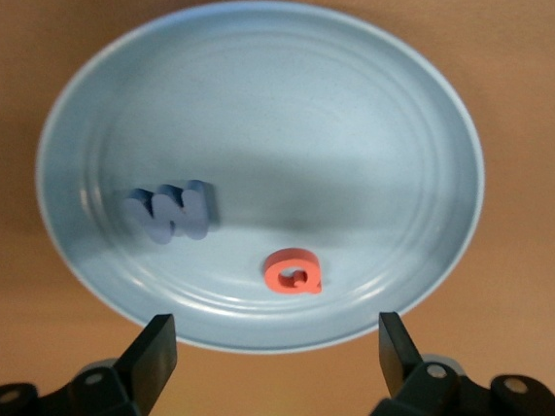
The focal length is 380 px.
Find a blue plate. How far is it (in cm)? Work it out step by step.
Position in the image: (331, 144)
Opposite edges: (37, 176), (482, 176)
Size in the image = 482 − 37 = 445 px
True size ≈ 18.6 cm
Distance from the camera = focal length × true size / size in the image = 380 × 18.6 / 445 = 15.9 cm
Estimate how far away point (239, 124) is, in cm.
16.7
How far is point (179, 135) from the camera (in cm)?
16.8
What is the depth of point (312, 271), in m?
0.212
